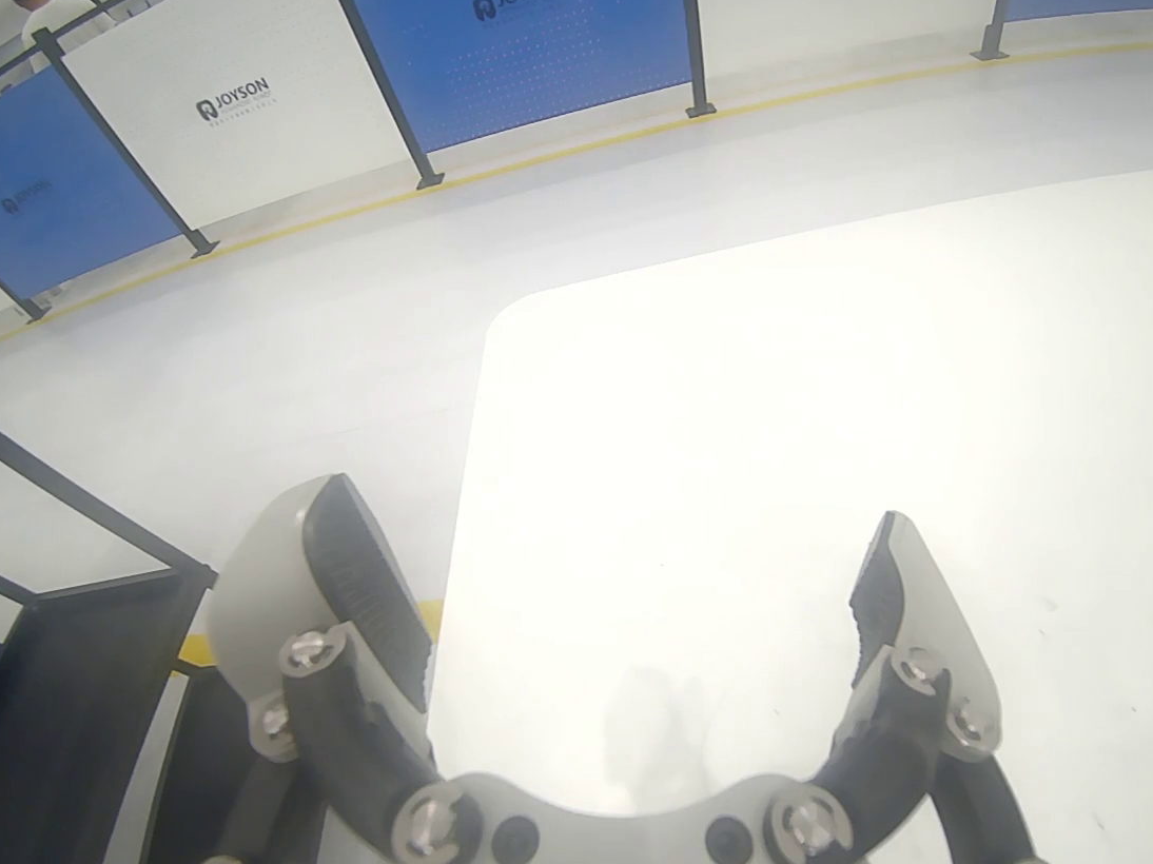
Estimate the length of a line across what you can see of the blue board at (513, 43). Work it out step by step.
True size ≈ 128.7 cm
Edges: (373, 43), (686, 43)
Size in the image = 686 - 373 = 313 px
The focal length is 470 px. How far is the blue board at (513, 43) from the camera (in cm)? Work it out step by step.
Depth = focal length * true size / size in the image = 470 * 128.7 / 313 = 193.3 cm
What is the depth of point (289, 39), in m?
1.984
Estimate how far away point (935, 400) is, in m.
0.309
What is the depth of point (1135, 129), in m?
1.496
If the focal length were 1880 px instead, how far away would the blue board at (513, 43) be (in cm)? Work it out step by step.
Depth = focal length * true size / size in the image = 1880 * 128.7 / 313 = 773.0 cm
